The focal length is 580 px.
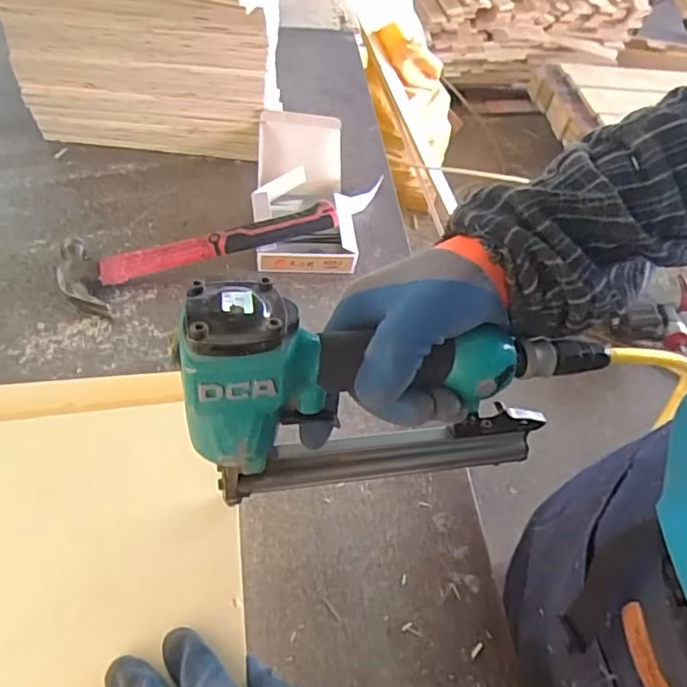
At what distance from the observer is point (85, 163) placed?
82.2 centimetres

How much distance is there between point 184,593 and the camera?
0.365 meters

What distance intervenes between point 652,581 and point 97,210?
72.0 cm

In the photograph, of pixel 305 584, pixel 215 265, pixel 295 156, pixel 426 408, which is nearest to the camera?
pixel 426 408

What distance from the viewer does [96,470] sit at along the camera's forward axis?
40.9 cm

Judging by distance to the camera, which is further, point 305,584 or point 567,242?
point 305,584

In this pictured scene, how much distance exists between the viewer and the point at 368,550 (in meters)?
0.522

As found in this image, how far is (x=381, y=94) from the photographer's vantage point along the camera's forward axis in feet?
5.317

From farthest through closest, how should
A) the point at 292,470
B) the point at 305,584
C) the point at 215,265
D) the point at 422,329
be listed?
the point at 215,265, the point at 305,584, the point at 292,470, the point at 422,329

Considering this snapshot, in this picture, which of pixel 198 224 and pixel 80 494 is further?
pixel 198 224

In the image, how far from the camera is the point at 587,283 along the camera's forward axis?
33.9 cm

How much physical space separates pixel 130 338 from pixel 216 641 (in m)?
0.371

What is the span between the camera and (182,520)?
1.284ft

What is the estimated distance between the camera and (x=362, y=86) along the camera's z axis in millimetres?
1025

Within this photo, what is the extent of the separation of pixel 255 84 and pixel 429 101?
1.110 meters

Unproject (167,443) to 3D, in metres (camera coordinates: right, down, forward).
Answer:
(-0.128, 0.072, 0.423)

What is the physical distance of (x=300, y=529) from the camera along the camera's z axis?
0.521m

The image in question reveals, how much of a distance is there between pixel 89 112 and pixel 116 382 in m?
0.551

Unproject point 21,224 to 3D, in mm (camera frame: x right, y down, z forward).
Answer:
(-417, -155, 726)

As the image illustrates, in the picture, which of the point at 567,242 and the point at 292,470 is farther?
the point at 292,470

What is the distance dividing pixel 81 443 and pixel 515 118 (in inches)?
95.72

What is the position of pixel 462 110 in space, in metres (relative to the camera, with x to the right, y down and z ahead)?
(0.493, -0.967, 2.350)

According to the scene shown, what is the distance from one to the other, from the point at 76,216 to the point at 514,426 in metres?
0.620
